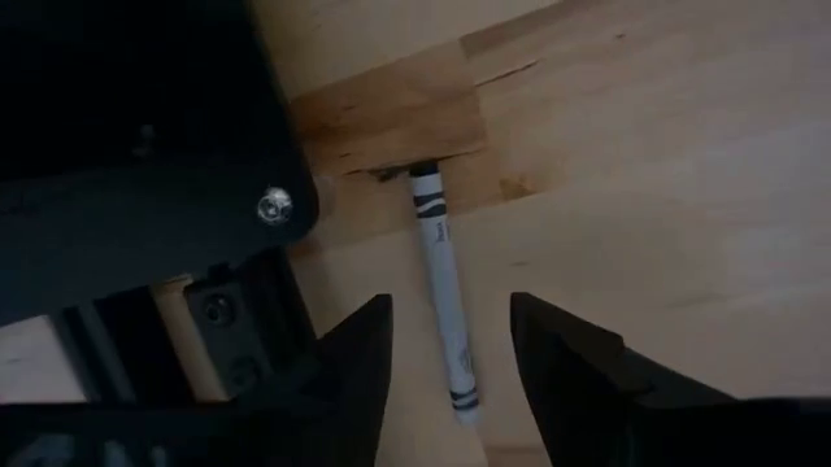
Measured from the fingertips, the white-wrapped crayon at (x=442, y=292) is 2 centimetres away.
